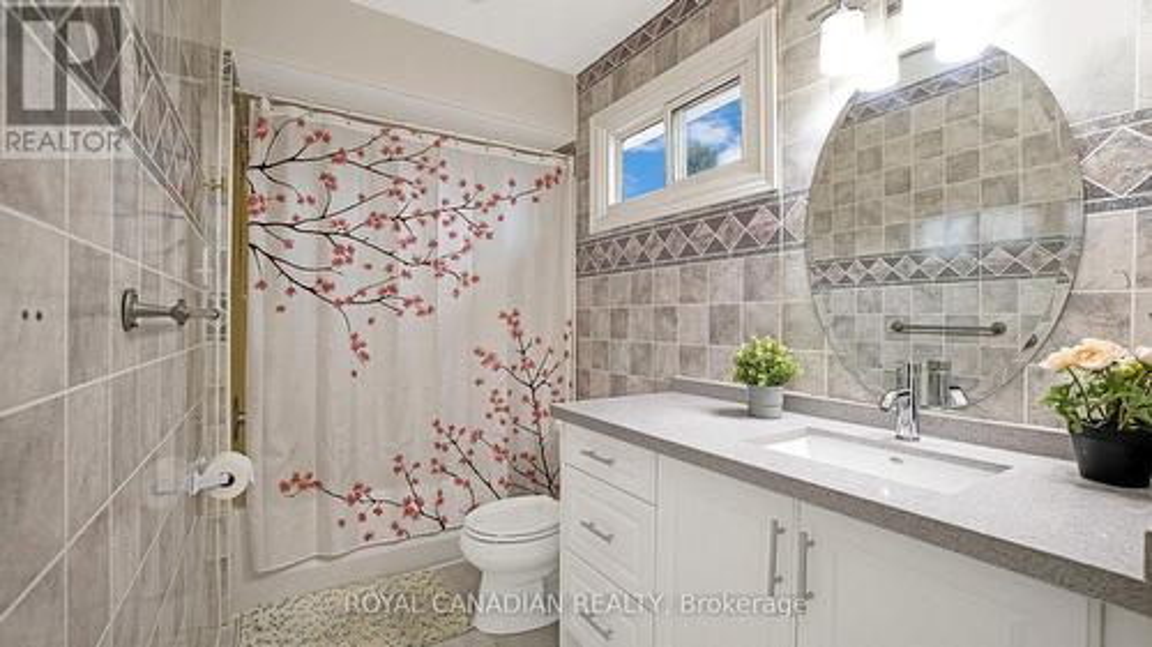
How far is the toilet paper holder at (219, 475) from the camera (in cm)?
126.7
